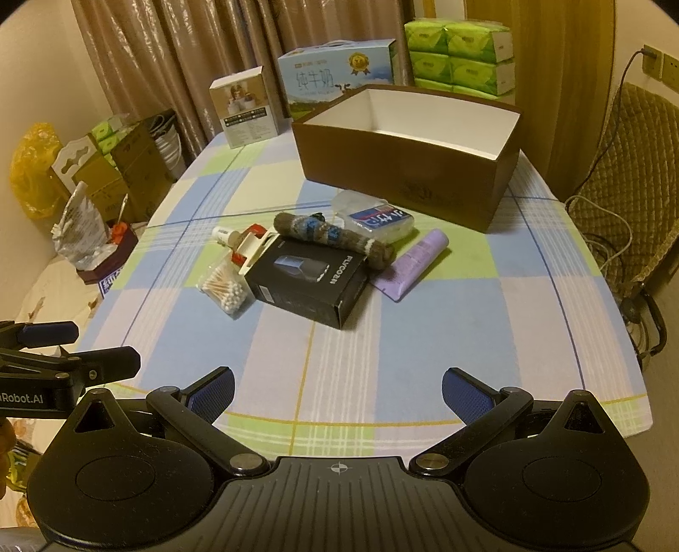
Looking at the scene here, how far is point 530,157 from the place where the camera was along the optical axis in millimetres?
810

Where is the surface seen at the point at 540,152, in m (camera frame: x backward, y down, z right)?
(-0.788, -0.452, 0.641)

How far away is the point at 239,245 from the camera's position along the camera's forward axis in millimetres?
431

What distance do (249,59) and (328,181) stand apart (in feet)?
4.147

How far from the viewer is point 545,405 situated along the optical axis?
0.077 m

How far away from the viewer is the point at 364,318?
354mm

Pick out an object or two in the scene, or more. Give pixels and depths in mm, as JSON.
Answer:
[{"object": "tissue pack", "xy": [379, 221], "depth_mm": 392}, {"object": "brown open box", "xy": [402, 170], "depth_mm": 418}, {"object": "knitted roll", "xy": [335, 240], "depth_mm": 357}, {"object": "purple tube", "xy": [417, 263], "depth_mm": 368}, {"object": "black shaver box", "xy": [310, 276], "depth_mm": 347}]

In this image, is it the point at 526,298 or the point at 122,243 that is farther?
the point at 122,243

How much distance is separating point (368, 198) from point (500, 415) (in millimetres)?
422

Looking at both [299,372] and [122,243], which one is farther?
[122,243]

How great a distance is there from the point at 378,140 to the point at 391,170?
5.0 centimetres

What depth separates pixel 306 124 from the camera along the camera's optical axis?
1.501 ft

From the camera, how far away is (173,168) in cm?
147.6

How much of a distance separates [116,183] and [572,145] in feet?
5.604

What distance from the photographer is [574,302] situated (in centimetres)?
31.0

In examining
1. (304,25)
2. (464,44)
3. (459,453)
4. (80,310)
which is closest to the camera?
(459,453)

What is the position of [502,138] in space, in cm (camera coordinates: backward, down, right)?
(-48.9, -29.4, 30.8)

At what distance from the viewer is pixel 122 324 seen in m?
0.414
